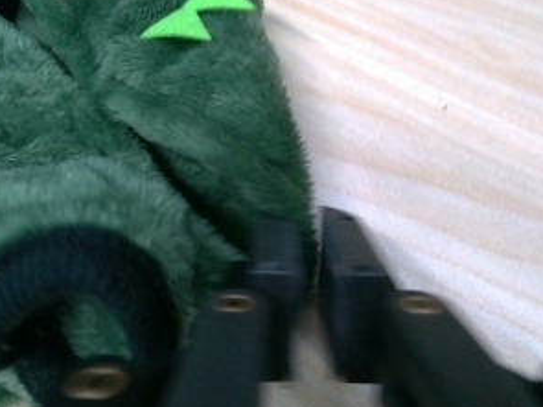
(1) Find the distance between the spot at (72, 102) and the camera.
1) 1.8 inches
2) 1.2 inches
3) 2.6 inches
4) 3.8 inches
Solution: 4) 3.8 inches
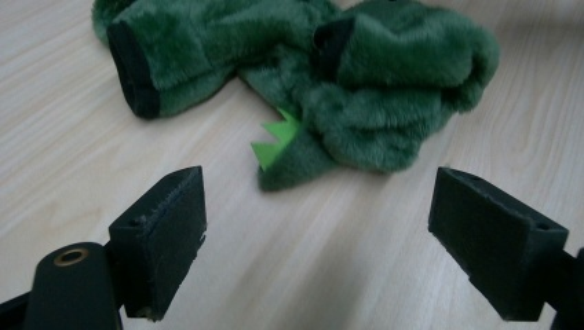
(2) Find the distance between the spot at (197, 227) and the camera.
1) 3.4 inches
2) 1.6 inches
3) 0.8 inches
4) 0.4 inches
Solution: 1) 3.4 inches
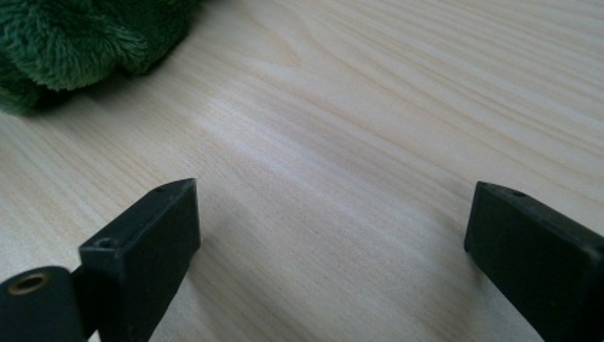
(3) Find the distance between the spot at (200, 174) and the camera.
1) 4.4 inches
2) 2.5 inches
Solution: 1) 4.4 inches
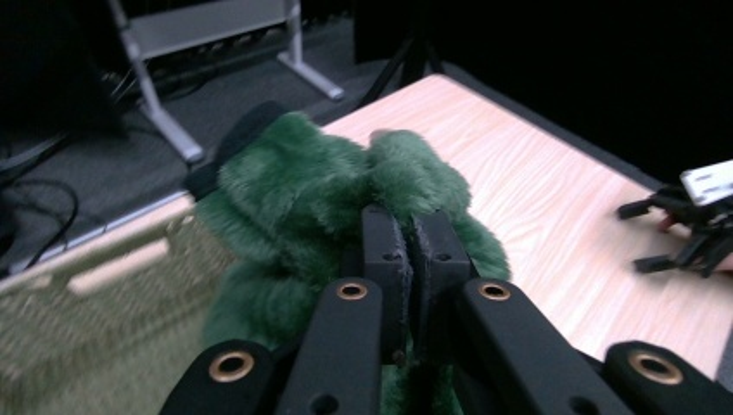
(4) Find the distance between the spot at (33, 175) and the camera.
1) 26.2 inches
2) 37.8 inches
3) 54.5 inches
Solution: 3) 54.5 inches
